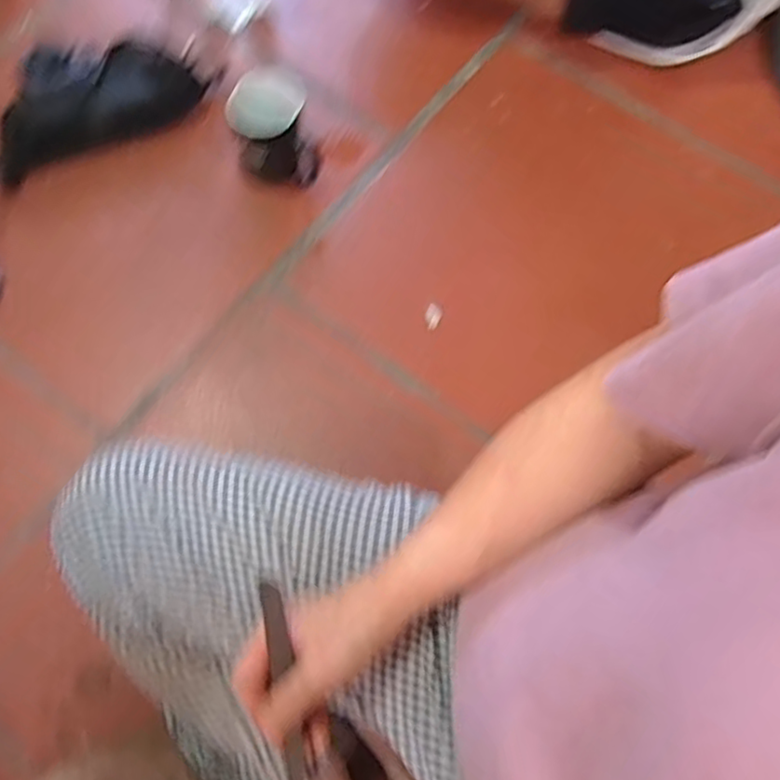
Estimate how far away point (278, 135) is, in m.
0.71
